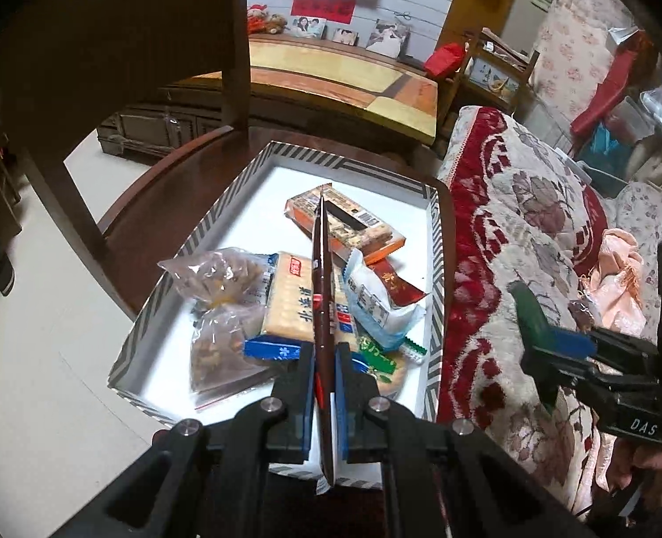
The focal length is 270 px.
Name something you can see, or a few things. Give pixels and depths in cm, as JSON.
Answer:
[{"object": "floral blanket", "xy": [525, 224], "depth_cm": 41.5}, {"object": "thin brown packet", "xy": [321, 286], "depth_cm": 12.9}, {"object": "dark wooden bench", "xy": [164, 189], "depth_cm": 29.3}]

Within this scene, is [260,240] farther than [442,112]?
No

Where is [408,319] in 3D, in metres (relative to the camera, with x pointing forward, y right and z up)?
(0.177, 0.053, -0.034)

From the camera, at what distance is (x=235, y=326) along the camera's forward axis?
6.31 inches

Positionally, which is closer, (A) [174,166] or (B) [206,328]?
(B) [206,328]

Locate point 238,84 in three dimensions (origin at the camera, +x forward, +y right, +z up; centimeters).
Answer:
(34.1, -14.5, 29.7)

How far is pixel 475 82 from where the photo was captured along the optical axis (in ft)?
3.456

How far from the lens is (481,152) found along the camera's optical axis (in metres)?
0.481

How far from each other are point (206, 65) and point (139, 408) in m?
0.404

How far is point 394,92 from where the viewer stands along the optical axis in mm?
663

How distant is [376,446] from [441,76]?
5.598 ft

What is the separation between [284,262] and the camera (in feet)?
0.636

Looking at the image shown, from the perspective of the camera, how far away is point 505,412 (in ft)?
0.690

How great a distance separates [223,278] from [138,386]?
0.115 meters

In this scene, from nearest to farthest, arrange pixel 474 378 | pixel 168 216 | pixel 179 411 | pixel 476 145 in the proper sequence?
pixel 179 411, pixel 474 378, pixel 168 216, pixel 476 145

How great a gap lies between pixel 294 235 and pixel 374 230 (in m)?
0.083

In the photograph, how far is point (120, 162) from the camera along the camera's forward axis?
923mm

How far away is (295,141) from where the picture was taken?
398 mm
